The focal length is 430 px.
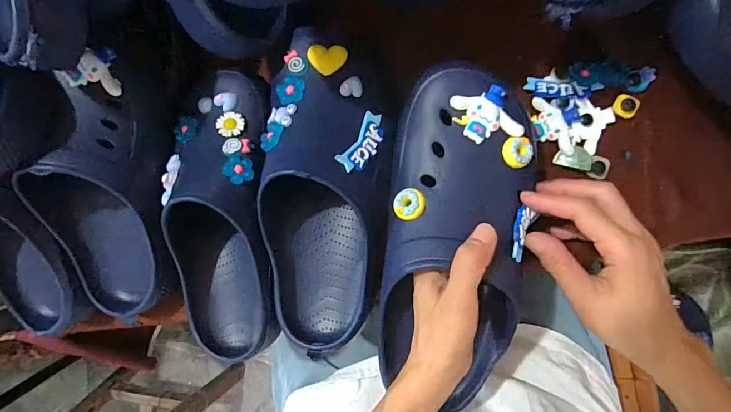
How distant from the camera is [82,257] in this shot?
39.4cm

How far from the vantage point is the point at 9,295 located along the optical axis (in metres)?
0.414

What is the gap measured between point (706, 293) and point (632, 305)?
0.721m

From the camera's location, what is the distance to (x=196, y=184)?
1.143 ft

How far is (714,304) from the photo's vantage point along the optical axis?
2.637 ft

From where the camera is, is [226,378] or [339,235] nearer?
[339,235]

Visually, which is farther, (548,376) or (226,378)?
(226,378)

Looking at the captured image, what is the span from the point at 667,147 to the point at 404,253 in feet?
0.831

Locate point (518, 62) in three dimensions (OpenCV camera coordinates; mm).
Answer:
(137, -128, 381)

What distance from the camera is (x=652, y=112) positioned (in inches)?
14.38

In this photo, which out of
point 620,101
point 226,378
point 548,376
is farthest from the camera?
point 226,378

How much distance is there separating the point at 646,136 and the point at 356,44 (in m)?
0.264

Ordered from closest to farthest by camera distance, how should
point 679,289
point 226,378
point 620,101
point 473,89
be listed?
1. point 473,89
2. point 620,101
3. point 679,289
4. point 226,378

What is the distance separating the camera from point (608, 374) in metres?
0.469

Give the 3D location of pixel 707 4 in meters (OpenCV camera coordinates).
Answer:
(0.236, -0.139, 0.294)

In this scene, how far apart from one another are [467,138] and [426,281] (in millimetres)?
111

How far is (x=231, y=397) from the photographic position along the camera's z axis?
1122 millimetres

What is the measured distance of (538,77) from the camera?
38.0cm

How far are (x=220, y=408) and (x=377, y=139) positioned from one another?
104.7cm

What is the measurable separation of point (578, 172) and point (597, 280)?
0.110m

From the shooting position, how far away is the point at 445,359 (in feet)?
0.940

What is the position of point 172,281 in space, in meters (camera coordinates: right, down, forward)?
(-0.180, 0.070, 0.397)
